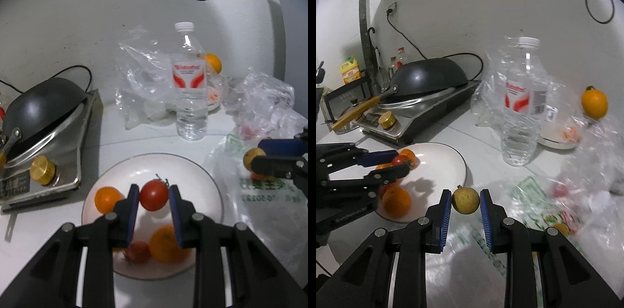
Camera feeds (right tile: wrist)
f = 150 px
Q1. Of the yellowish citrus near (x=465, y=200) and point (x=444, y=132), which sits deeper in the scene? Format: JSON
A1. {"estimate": "point (x=444, y=132)"}

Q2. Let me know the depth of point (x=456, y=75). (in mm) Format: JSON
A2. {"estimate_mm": 428}

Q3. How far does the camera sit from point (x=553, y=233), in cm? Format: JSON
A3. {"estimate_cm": 6.1}

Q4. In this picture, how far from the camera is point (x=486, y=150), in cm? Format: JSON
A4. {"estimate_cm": 31.2}

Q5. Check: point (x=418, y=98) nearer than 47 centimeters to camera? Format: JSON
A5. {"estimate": true}

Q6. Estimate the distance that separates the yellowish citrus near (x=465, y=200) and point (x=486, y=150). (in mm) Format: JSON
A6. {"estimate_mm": 206}

